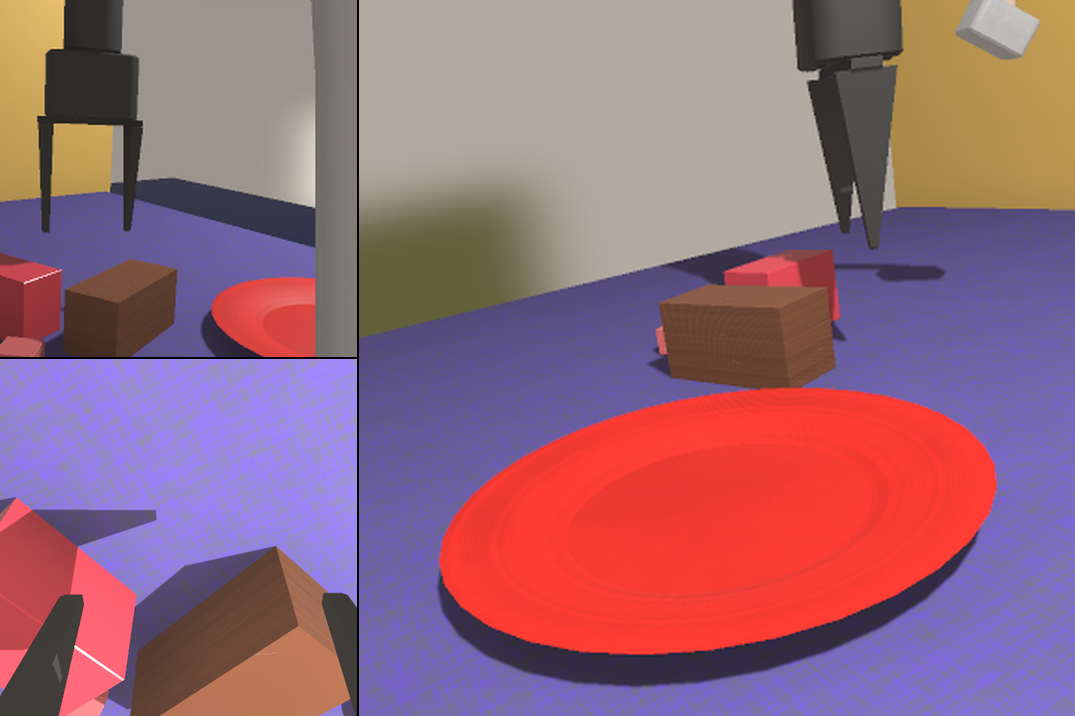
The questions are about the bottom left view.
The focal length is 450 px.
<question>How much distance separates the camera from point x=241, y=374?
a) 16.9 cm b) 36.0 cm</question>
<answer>a</answer>
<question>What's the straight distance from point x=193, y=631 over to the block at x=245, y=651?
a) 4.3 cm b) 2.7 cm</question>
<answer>a</answer>
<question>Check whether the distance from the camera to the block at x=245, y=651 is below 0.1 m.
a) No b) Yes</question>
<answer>a</answer>
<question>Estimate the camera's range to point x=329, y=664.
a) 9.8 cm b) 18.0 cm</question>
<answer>b</answer>
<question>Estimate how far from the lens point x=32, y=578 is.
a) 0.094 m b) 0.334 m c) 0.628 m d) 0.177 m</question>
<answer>d</answer>
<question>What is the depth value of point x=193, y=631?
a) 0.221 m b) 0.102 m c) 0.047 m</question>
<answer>a</answer>
